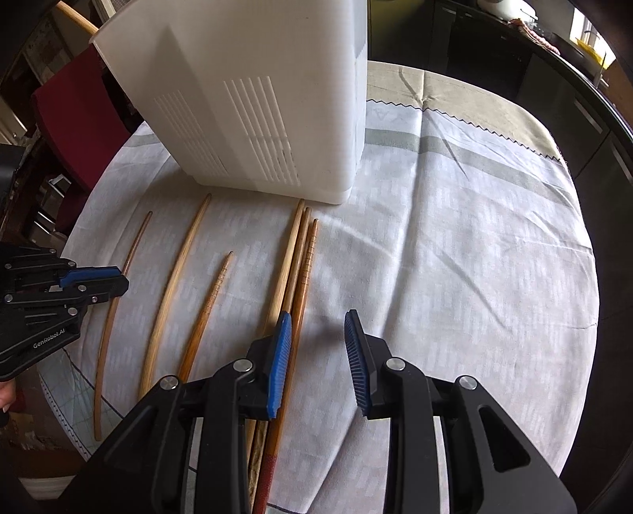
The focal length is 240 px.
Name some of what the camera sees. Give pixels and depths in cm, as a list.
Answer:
- chopstick trio (299,261): 14.7 cm

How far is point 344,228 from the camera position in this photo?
0.505 ft

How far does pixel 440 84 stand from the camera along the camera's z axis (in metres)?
0.217

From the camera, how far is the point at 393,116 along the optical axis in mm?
193

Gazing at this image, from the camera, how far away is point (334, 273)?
0.473 feet

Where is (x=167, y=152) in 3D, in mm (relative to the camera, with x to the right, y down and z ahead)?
(-165, -122, 219)

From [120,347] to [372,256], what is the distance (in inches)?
8.06

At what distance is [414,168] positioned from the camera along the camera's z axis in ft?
0.546

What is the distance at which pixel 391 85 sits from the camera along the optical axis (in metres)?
0.218

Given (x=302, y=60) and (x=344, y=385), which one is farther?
(x=344, y=385)

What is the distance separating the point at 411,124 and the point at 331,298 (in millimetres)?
174

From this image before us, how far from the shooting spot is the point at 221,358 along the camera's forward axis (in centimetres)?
13.2

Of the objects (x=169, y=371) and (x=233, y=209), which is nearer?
(x=169, y=371)

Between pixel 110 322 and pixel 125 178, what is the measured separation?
17.7 cm

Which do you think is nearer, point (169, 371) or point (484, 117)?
point (169, 371)

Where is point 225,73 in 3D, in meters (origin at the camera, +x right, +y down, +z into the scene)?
(-0.037, -0.079, 0.075)

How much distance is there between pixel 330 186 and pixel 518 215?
154 millimetres

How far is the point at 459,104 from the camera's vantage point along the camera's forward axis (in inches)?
7.80
